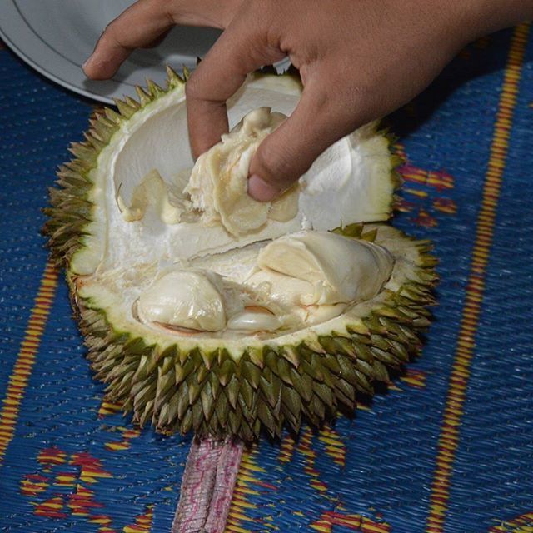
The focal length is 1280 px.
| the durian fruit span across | 17.5 centimetres |
